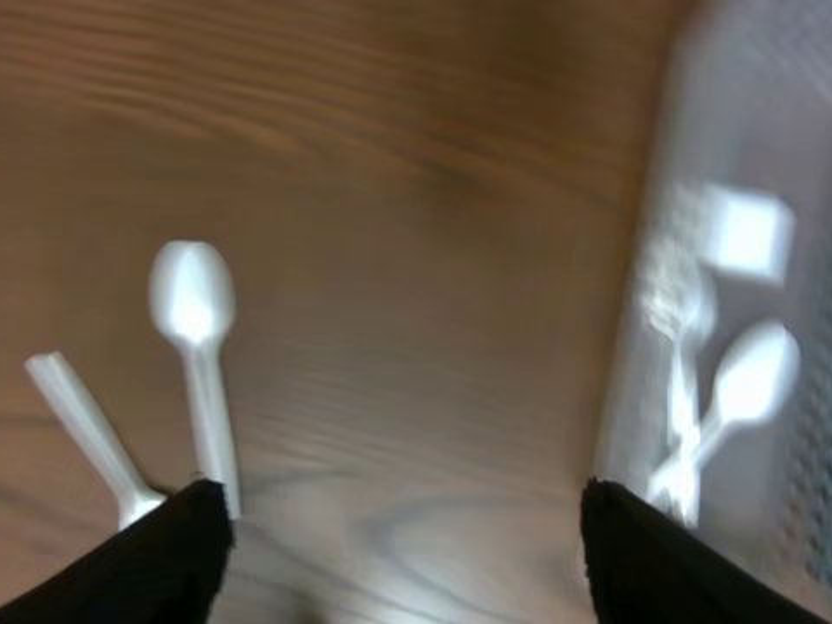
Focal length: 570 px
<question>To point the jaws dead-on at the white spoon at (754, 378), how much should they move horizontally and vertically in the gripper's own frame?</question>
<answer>right 21.2 cm; down 10.9 cm</answer>
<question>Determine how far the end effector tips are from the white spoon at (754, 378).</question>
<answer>31.8 cm</answer>
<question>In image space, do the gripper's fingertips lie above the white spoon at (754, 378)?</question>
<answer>no</answer>
